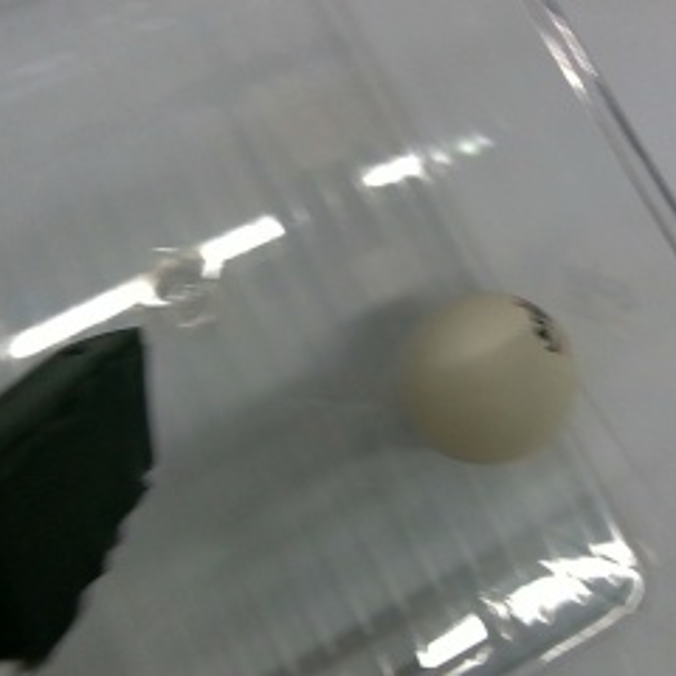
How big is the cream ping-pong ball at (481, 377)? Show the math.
True span ≈ 4.1 cm
Endpoints: (404, 377), (576, 377)
Apparent span = 576 - 404 = 172 px
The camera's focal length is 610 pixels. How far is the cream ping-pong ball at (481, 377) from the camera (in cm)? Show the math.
Depth = focal length * true span / apparent span = 610 * 4.1 / 172 = 14.5 cm
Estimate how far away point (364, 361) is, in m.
0.166
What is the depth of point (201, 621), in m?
0.153
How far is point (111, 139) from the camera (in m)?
0.172
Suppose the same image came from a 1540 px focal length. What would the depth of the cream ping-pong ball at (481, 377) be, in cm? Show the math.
Depth = focal length * true span / apparent span = 1540 * 4.1 / 172 = 36.7 cm
